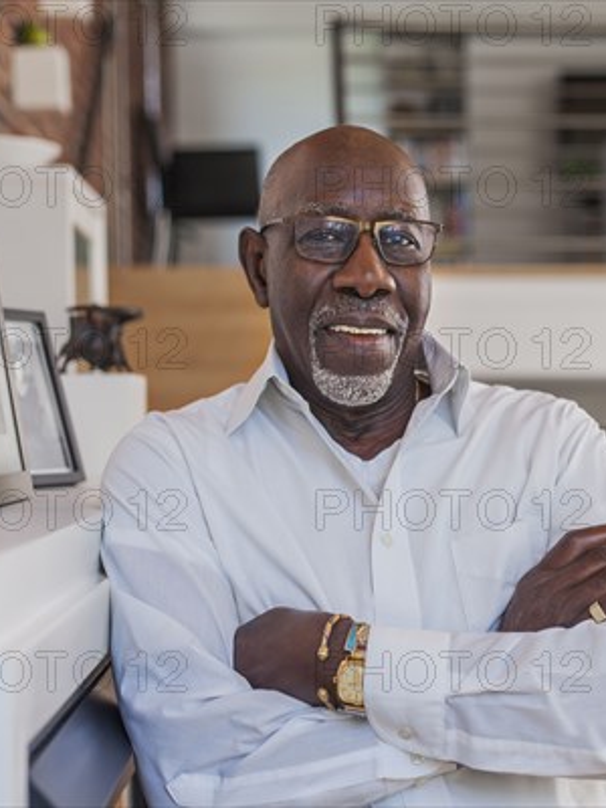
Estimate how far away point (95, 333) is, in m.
2.623
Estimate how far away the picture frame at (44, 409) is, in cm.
209.0
